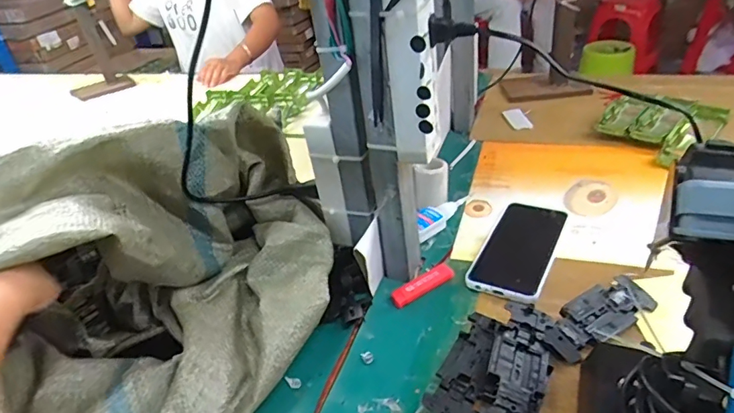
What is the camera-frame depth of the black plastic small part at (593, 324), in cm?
48.2
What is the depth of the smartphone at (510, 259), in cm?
58.9
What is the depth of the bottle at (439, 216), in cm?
65.1
